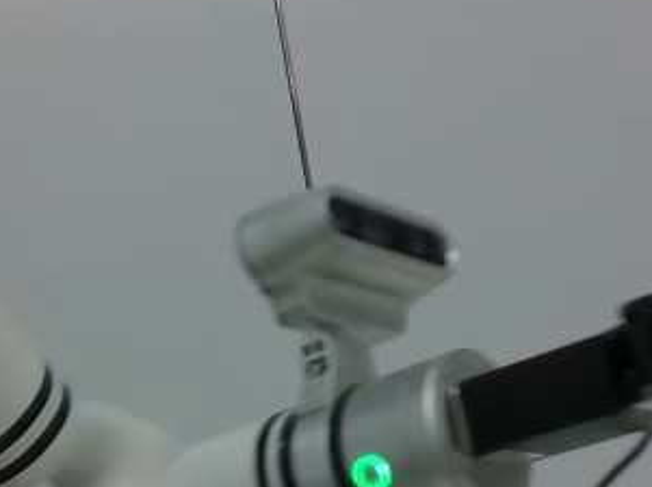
Does the surface at x=429, y=20 lie beyond 0.5 m of the camera?
Yes
If you stretched a string from the surface at x=61, y=284 straight to the surface at x=135, y=202, how long would it be?
Somewhere around 0.072 m.
From this vantage point, how far off is the surface at x=61, y=284?
The camera is 0.845 m from the surface at x=61, y=284.
